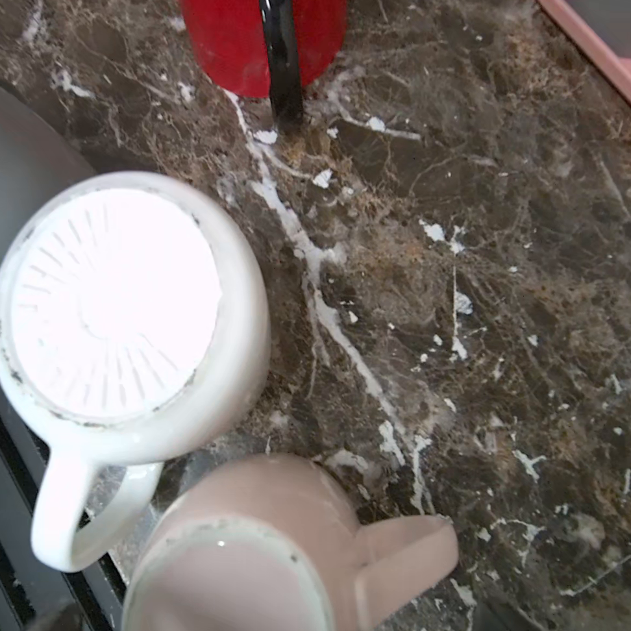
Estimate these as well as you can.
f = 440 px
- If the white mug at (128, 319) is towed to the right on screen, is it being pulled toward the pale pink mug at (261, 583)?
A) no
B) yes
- B) yes
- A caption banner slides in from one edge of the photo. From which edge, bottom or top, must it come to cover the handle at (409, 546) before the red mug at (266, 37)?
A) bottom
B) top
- A) bottom
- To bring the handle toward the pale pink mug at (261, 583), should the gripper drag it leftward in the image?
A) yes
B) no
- A) yes
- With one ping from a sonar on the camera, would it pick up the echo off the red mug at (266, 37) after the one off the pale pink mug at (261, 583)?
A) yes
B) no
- A) yes
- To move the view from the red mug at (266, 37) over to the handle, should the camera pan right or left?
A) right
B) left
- A) right
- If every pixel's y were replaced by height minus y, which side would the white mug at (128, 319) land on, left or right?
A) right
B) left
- B) left
